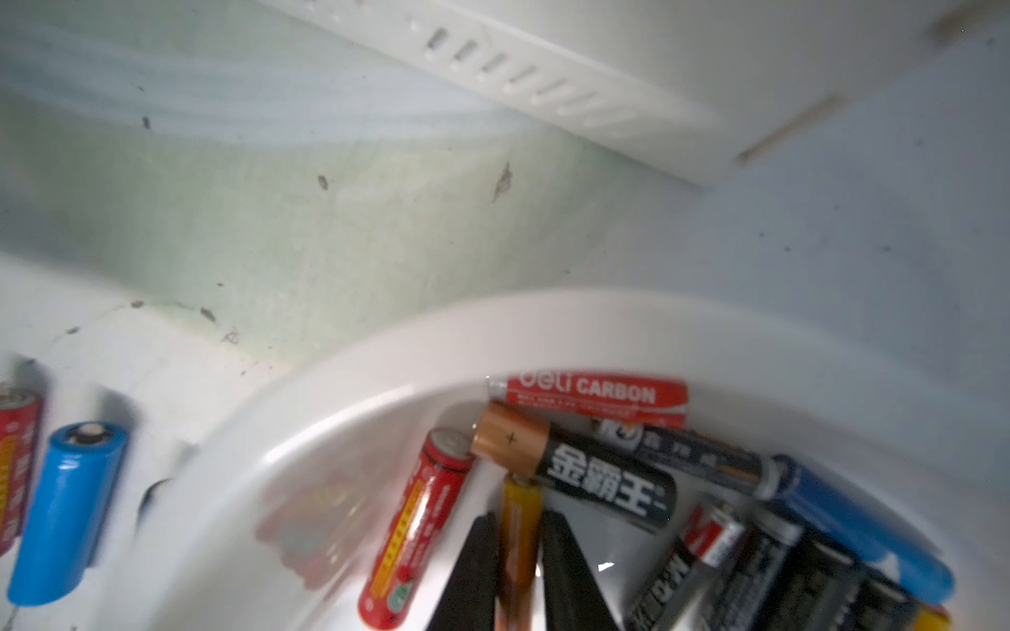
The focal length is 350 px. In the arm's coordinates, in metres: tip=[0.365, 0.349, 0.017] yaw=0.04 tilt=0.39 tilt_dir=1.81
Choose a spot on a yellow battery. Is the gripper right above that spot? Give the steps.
Yellow battery: at (521, 494)
Where the gripper would land: (509, 525)
Offset right in the picture ≈ 0.004 m
Offset up in the picture ≈ 0.015 m
Picture right, in the arm's axes = (cos(yaw), sin(yaw)) = (cos(0.04), sin(0.04)) = (0.999, 0.040)
Picture up, in the arm's axes = (-sin(yaw), cos(yaw)) = (-0.040, 0.999)
Move = offset right × picture right + offset up × picture up = 0.004 × (0.999, 0.040) + 0.015 × (-0.040, 0.999) = (0.003, 0.015) m
Goal = tip + move = (0.365, 0.349) + (0.003, 0.015) = (0.368, 0.364) m
Distance to move = √(0.003² + 0.015²) = 0.015 m
Lined up (within 0.02 m)? 0.015 < 0.02, so yes
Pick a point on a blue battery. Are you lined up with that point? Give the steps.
Blue battery: at (808, 496)
Where the gripper would land: (509, 525)
Offset right in the picture ≈ 0.072 m
Offset up in the picture ≈ 0.013 m
Picture right, in the arm's axes = (cos(yaw), sin(yaw)) = (cos(0.04), sin(0.04)) = (0.999, 0.040)
Picture up, in the arm's axes = (-sin(yaw), cos(yaw)) = (-0.040, 0.999)
Move = offset right × picture right + offset up × picture up = 0.072 × (0.999, 0.040) + 0.013 × (-0.040, 0.999) = (0.071, 0.016) m
Goal = tip + move = (0.365, 0.349) + (0.071, 0.016) = (0.436, 0.365) m
Distance to move = √(0.071² + 0.016²) = 0.073 m
Lined up (within 0.02 m)? 0.073 ≥ 0.02, so no
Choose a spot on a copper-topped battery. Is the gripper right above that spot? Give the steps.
Copper-topped battery: at (510, 441)
Where the gripper would land: (509, 525)
Offset right in the picture ≈ 0.002 m
Offset up in the picture ≈ 0.027 m
Picture right, in the arm's axes = (cos(yaw), sin(yaw)) = (cos(0.04), sin(0.04)) = (0.999, 0.040)
Picture up, in the arm's axes = (-sin(yaw), cos(yaw)) = (-0.040, 0.999)
Move = offset right × picture right + offset up × picture up = 0.002 × (0.999, 0.040) + 0.027 × (-0.040, 0.999) = (0.001, 0.027) m
Goal = tip + move = (0.365, 0.349) + (0.001, 0.027) = (0.366, 0.376) m
Distance to move = √(0.001² + 0.027²) = 0.027 m
Lined up (within 0.02 m)? 0.027 ≥ 0.02, so no
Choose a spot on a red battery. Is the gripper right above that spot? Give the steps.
Red battery: at (443, 465)
Where the gripper would land: (509, 525)
Offset right in the picture ≈ -0.014 m
Offset up in the picture ≈ 0.021 m
Picture right, in the arm's axes = (cos(yaw), sin(yaw)) = (cos(0.04), sin(0.04)) = (0.999, 0.040)
Picture up, in the arm's axes = (-sin(yaw), cos(yaw)) = (-0.040, 0.999)
Move = offset right × picture right + offset up × picture up = -0.014 × (0.999, 0.040) + 0.021 × (-0.040, 0.999) = (-0.015, 0.020) m
Goal = tip + move = (0.365, 0.349) + (-0.015, 0.020) = (0.350, 0.369) m
Distance to move = √((-0.015)² + 0.020²) = 0.025 m
Lined up (within 0.02 m)? 0.025 ≥ 0.02, so no
